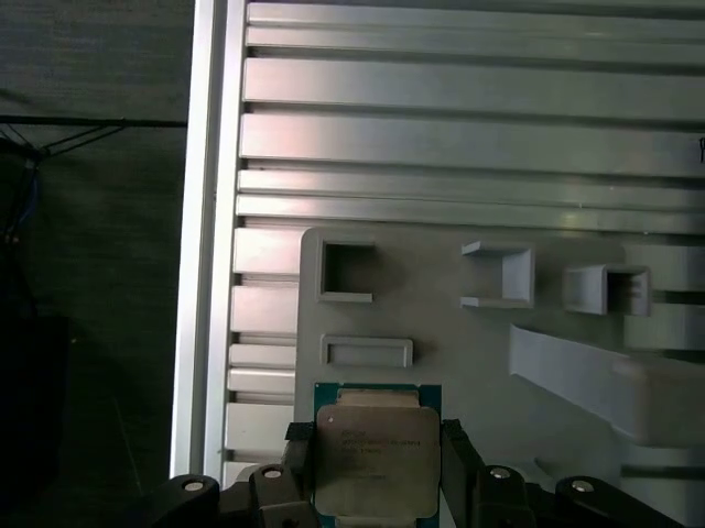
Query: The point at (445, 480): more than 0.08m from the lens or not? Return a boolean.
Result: true
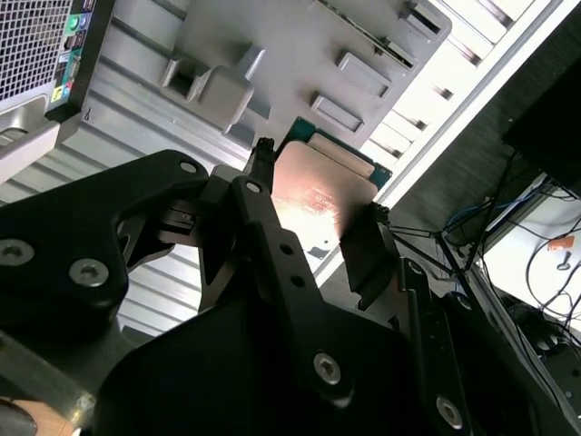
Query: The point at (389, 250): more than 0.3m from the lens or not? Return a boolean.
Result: false
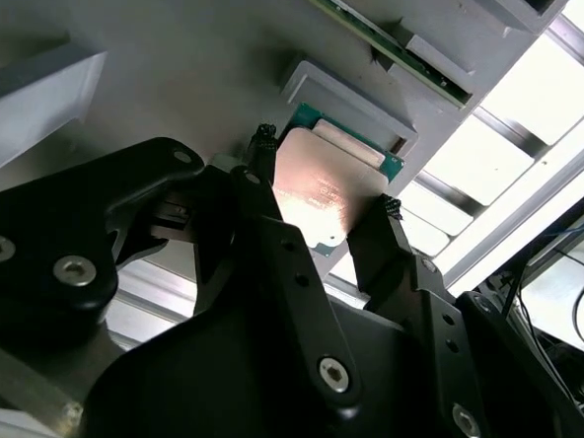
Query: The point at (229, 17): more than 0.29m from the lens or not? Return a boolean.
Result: false
